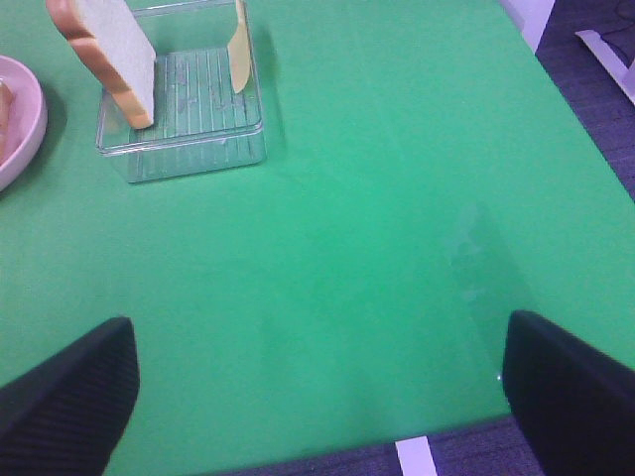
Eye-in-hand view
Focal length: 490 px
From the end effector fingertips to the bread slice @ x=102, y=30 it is 37.0 centimetres.
